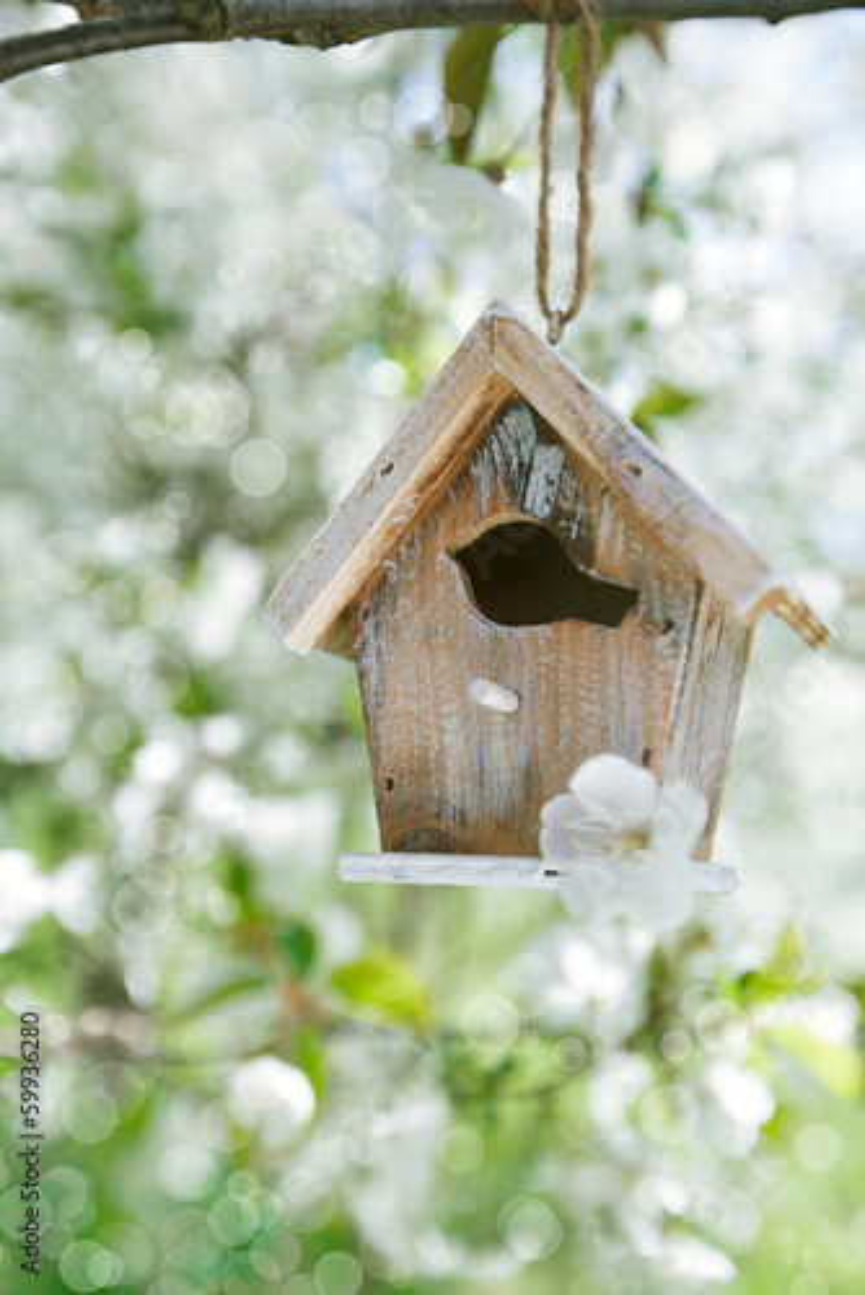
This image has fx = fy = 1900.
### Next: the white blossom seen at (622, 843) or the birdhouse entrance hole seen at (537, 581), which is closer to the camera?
the white blossom

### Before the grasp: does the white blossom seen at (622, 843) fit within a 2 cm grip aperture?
no

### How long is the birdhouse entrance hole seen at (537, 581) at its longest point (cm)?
4.3 cm

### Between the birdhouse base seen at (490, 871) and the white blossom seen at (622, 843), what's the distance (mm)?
28 mm

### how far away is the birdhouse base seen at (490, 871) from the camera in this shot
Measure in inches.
15.1 in

